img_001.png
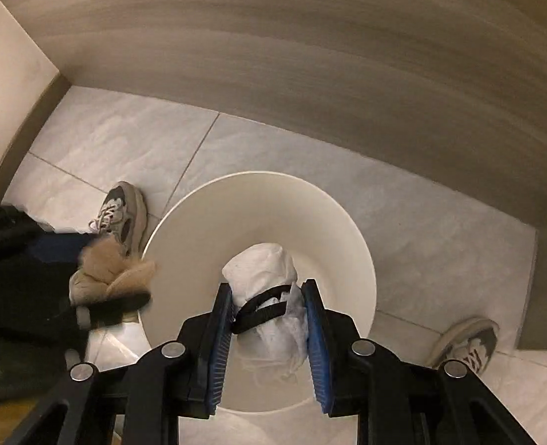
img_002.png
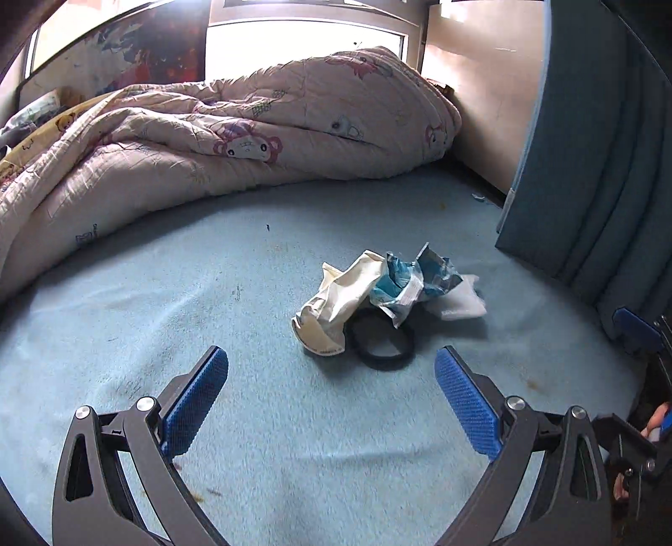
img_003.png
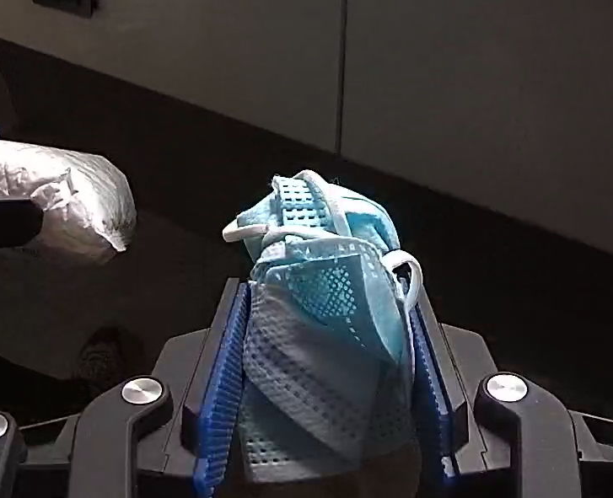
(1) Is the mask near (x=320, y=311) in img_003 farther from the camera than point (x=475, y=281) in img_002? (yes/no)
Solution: no
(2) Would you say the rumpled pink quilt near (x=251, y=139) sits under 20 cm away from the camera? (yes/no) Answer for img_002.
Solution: no
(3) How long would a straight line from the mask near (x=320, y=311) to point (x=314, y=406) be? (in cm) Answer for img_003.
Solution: 2.0
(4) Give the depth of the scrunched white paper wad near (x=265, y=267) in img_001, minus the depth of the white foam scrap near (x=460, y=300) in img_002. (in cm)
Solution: -9.4
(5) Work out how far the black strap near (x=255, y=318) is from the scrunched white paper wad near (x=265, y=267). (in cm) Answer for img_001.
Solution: 2.1
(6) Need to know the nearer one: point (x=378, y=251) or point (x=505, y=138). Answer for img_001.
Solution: point (x=505, y=138)
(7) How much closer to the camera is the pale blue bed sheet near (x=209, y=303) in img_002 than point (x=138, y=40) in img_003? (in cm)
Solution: 9.6
